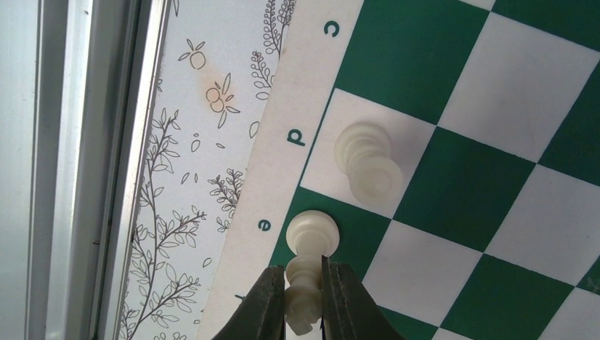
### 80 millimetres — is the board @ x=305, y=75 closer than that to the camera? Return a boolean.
false

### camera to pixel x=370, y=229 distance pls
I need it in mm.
roughly 118 millimetres

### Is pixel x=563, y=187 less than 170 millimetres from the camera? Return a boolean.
true

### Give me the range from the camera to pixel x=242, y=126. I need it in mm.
roughly 114 millimetres

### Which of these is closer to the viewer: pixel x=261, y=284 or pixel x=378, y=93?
pixel x=261, y=284

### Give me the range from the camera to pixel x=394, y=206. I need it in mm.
roughly 114 millimetres

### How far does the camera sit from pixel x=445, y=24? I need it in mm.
roughly 97 millimetres

